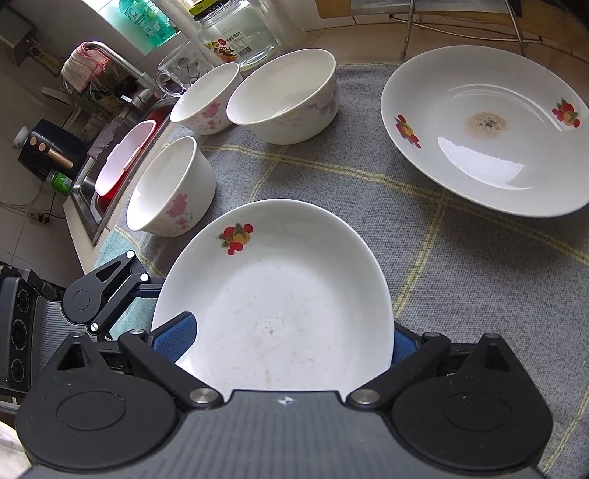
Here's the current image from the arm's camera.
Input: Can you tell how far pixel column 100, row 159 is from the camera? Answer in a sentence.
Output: The depth of pixel column 100, row 159 is 79.8 centimetres.
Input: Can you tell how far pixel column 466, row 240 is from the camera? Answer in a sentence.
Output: The depth of pixel column 466, row 240 is 13.9 centimetres.
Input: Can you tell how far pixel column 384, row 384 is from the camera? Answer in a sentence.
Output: The depth of pixel column 384, row 384 is 6.0 centimetres.
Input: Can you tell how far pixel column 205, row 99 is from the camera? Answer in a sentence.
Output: The depth of pixel column 205, row 99 is 31.8 centimetres.
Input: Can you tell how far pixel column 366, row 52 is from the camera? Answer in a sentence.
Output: The depth of pixel column 366, row 52 is 25.3 centimetres.
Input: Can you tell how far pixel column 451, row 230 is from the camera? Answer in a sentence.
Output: The depth of pixel column 451, row 230 is 14.6 centimetres.
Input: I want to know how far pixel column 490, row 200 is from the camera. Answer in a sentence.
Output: The distance between the lens and pixel column 490, row 200 is 11.4 centimetres.
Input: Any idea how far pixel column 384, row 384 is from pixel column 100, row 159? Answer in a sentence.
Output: The estimated distance from pixel column 100, row 159 to pixel column 384, row 384 is 108.4 centimetres.
